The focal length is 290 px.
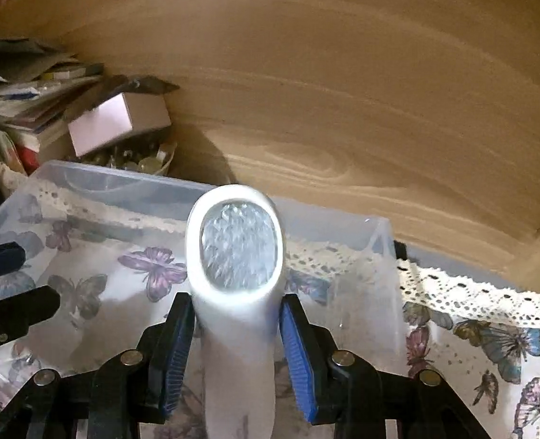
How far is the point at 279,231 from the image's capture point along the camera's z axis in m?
0.109

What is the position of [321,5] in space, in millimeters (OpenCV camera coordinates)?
(46, -166, 184)

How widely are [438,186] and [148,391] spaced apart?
0.945 feet

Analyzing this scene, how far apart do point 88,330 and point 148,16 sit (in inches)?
10.71

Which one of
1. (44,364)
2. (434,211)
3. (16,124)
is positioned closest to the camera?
(44,364)

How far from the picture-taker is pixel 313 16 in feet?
0.629

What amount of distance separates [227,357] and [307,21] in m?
0.234

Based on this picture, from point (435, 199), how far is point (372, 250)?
0.138 m

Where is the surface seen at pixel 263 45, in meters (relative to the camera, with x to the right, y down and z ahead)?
(-0.002, -0.145, 0.217)

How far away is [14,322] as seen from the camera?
8.5 cm

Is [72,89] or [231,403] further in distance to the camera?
[72,89]

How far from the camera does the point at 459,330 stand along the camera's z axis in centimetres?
20.5

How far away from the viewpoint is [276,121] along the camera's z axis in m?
0.260

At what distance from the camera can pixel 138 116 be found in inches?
8.67

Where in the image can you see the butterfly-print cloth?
(495, 345)

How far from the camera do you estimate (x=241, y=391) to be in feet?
0.371

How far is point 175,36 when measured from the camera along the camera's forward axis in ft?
0.727

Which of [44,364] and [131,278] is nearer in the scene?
[44,364]

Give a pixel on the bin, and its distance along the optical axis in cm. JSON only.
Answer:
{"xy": [383, 245], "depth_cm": 16.5}
